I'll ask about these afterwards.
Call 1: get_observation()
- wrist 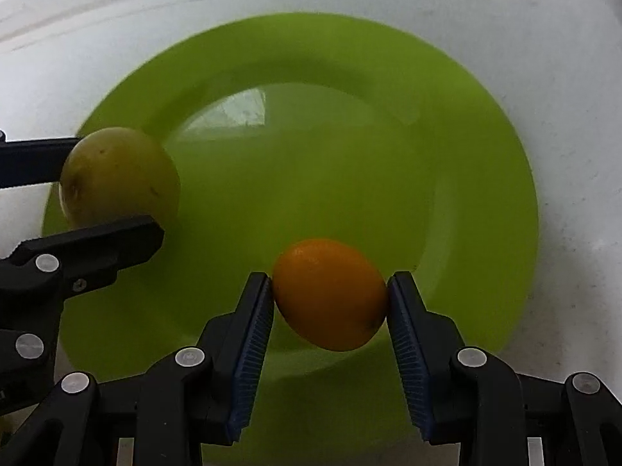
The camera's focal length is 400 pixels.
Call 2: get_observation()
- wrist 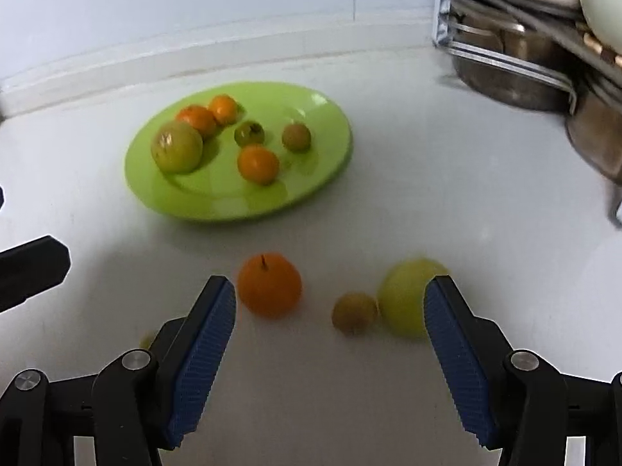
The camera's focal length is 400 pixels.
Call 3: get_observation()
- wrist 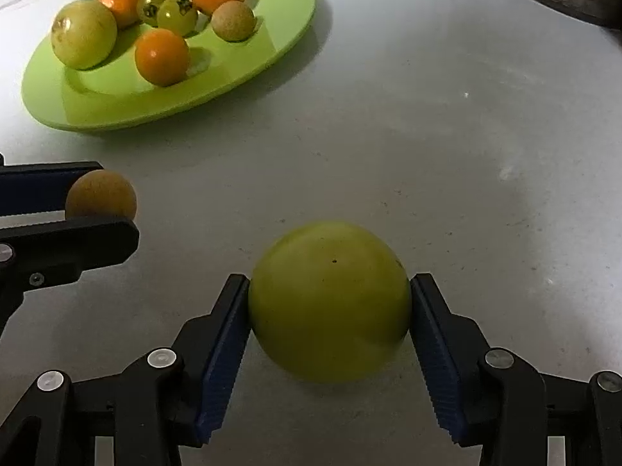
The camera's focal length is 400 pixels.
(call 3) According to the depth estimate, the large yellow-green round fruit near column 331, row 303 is 9 cm from the camera.
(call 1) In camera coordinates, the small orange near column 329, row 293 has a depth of 11 cm.
